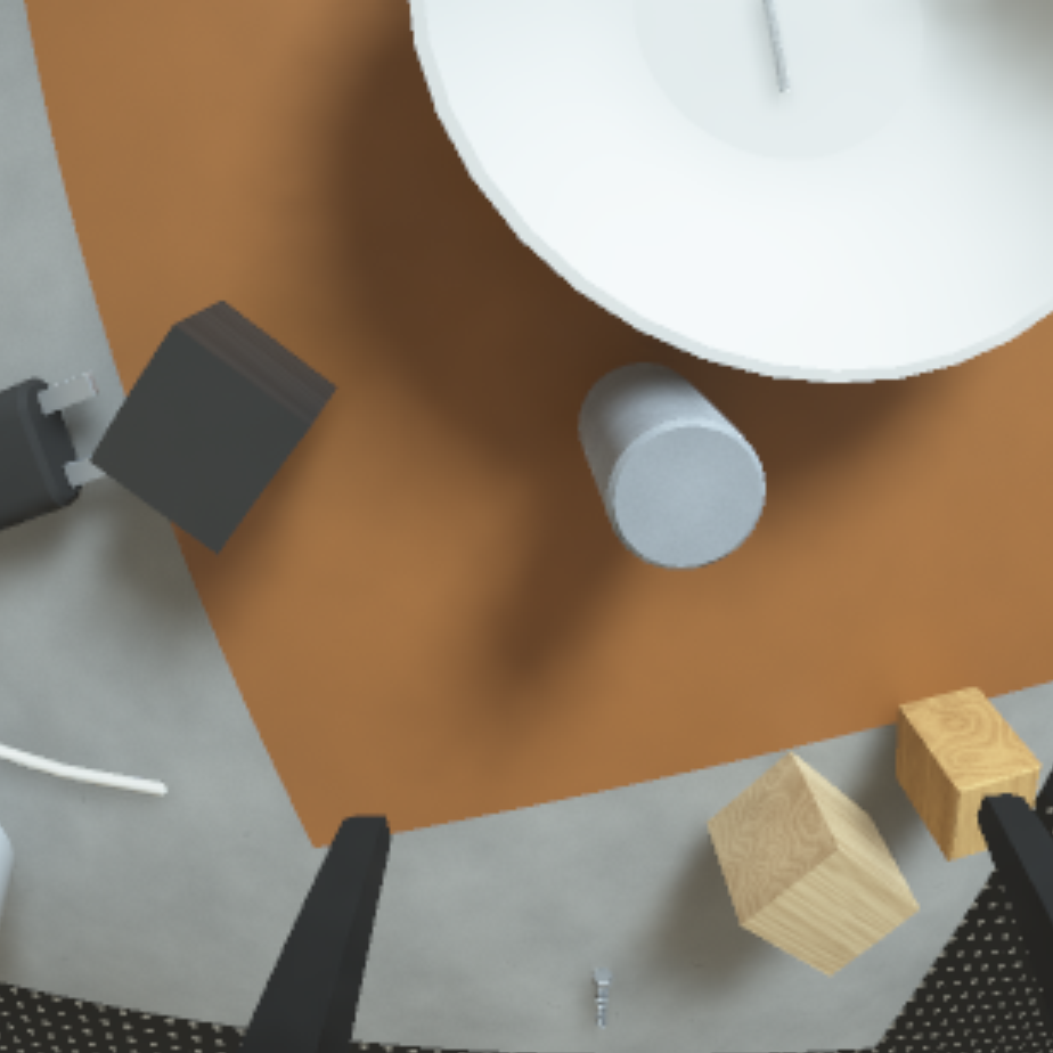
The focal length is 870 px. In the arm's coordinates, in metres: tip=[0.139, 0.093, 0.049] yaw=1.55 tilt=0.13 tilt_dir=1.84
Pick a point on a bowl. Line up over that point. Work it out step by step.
Bowl: at (818, 186)
Spot straight below the gripper: (578, 470)
Error right in the image ≈ 0.066 m
Error up in the image ≈ 0.078 m
Image right, in the arm's axes = (cos(yaw), sin(yaw)) = (cos(1.55), sin(1.55)) = (0.021, 1.000)
Image up, in the arm's axes = (-sin(yaw), cos(yaw)) = (-1.000, 0.021)
Move = error right × image right + error up × image up = 0.066 × (0.021, 1.000) + 0.078 × (-1.000, 0.021) = (-0.077, 0.068) m
Goal = tip + move = (0.139, 0.093) + (-0.077, 0.068) = (0.062, 0.161) m
Distance to move = √((-0.077)² + 0.068²) = 0.103 m
Already lined up (within 0.02 m)? 0.103 ≥ 0.02, so no
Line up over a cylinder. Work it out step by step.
Cylinder: at (668, 466)
Spot straight below the gripper: (578, 470)
Error right in the image ≈ 0.014 m
Error up in the image ≈ 0.020 m
Image right, in the arm's axes = (cos(yaw), sin(yaw)) = (cos(1.55), sin(1.55)) = (0.021, 1.000)
Image up, in the arm's axes = (-sin(yaw), cos(yaw)) = (-1.000, 0.021)
Move = error right × image right + error up × image up = 0.014 × (0.021, 1.000) + 0.020 × (-1.000, 0.021) = (-0.020, 0.014) m
Goal = tip + move = (0.139, 0.093) + (-0.020, 0.014) = (0.119, 0.107) m
Distance to move = √((-0.020)² + 0.014²) = 0.024 m
Already lined up (within 0.02 m)? 0.024 ≥ 0.02, so no
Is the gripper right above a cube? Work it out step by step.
Cube: at (210, 422)
Spot straight below the gripper: (578, 470)
Error right in the image ≈ -0.087 m
Error up in the image ≈ 0.034 m
Image right, in the arm's axes = (cos(yaw), sin(yaw)) = (cos(1.55), sin(1.55)) = (0.021, 1.000)
Image up, in the arm's axes = (-sin(yaw), cos(yaw)) = (-1.000, 0.021)
Move = error right × image right + error up × image up = -0.087 × (0.021, 1.000) + 0.034 × (-1.000, 0.021) = (-0.036, -0.086) m
Goal = tip + move = (0.139, 0.093) + (-0.036, -0.086) = (0.103, 0.007) m
Distance to move = √((-0.036)² + (-0.086)²) = 0.093 m
Lined up (within 0.02 m)? 0.093 ≥ 0.02, so no
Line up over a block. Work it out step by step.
Block: at (808, 866)
Spot straight below the gripper: (578, 470)
Error right in the image ≈ 0.062 m
Error up in the image ≈ -0.116 m
Image right, in the arm's axes = (cos(yaw), sin(yaw)) = (cos(1.55), sin(1.55)) = (0.021, 1.000)
Image up, in the arm's axes = (-sin(yaw), cos(yaw)) = (-1.000, 0.021)
Move = error right × image right + error up × image up = 0.062 × (0.021, 1.000) + (-0.116) × (-1.000, 0.021) = (0.117, 0.060) m
Goal = tip + move = (0.139, 0.093) + (0.117, 0.060) = (0.256, 0.153) m
Distance to move = √(0.117² + 0.060²) = 0.131 m
Already lined up (within 0.02 m)? 0.131 ≥ 0.02, so no
